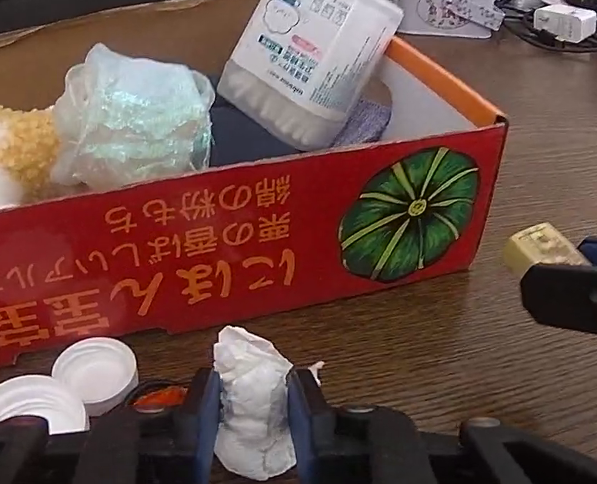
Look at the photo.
Report the depth value at the surface at (578, 192).
The distance between the camera and the surface at (578, 192) comes out to 30.0 cm.
Camera distance of the surface at (99, 330)?
The depth of the surface at (99, 330) is 19.5 cm.
Quick one: depth of the surface at (522, 77)?
As far as I can tell, the surface at (522, 77) is 44.4 cm from the camera.
Is the surface at (341, 425) nearer the camera than the surface at (242, 428), or is it the reverse?
Of the surface at (341, 425) and the surface at (242, 428), the shallower in depth is the surface at (341, 425).
Report the depth value at the surface at (475, 435).
In this image, the depth of the surface at (475, 435) is roughly 9.1 cm.
